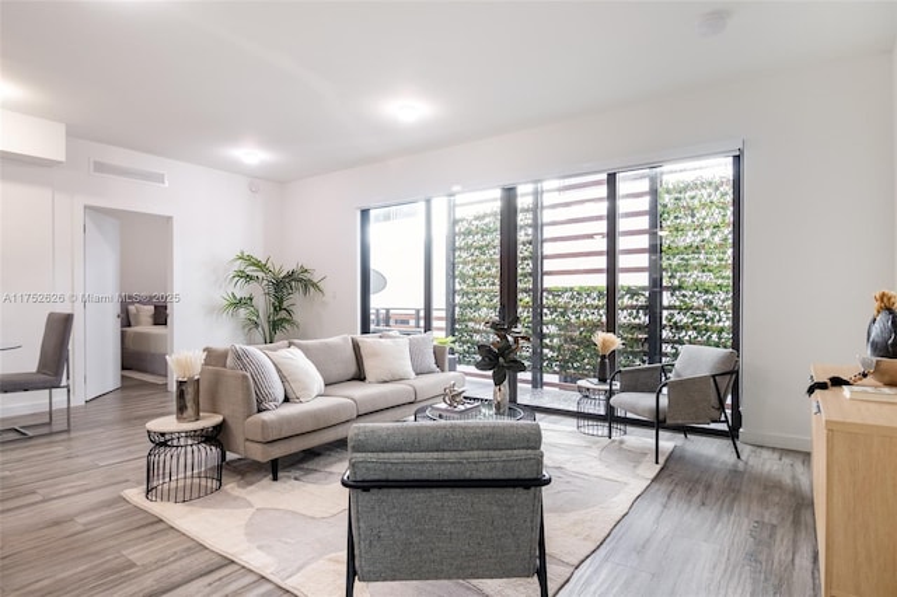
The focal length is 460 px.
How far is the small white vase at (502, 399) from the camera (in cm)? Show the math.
Endpoints: (505, 380), (505, 414)
Actual size ~ 22.8 cm
Apparent size = 414 - 380 = 34 px
Distance = focal length * actual size / apparent size = 460 * 22.8 / 34 = 308.5 cm
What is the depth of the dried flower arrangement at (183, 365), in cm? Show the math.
Endpoints: (165, 358), (205, 358)
Actual size ~ 24.1 cm
Apparent size = 205 - 165 = 40 px
Distance = focal length * actual size / apparent size = 460 * 24.1 / 40 = 277.1 cm
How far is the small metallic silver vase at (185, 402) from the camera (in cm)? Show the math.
Endpoints: (187, 378), (188, 422)
Actual size ~ 26.9 cm
Apparent size = sqrt((188 - 187)**2 + (422 - 378)**2) = 44 px
Distance = focal length * actual size / apparent size = 460 * 26.9 / 44 = 281.2 cm
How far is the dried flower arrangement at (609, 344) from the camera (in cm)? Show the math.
Endpoints: (593, 341), (622, 341)
Actual size ~ 24.9 cm
Apparent size = 622 - 593 = 29 px
Distance = focal length * actual size / apparent size = 460 * 24.9 / 29 = 395.0 cm
